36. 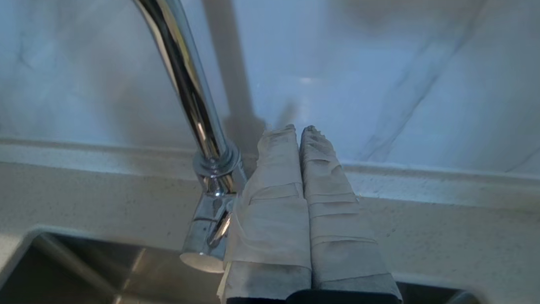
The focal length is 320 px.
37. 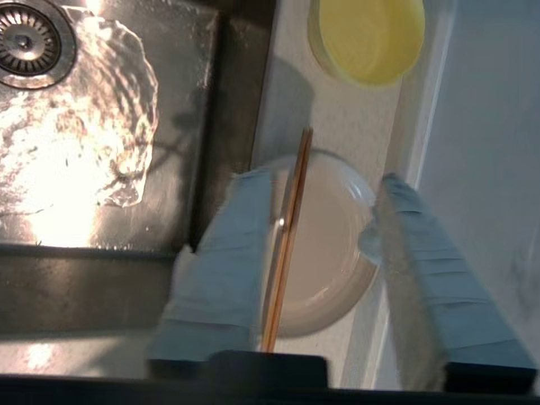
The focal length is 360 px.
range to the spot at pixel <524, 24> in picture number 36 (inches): 9.0
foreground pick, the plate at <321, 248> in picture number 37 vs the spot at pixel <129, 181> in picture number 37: plate at <321, 248> in picture number 37
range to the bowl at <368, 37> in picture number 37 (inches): 15.1
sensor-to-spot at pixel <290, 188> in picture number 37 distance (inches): 14.4
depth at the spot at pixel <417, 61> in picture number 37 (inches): 15.5
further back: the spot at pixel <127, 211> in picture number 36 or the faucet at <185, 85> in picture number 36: spot at pixel <127, 211> in picture number 36
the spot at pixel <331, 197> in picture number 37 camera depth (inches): 15.5
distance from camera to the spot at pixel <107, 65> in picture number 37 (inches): 20.1
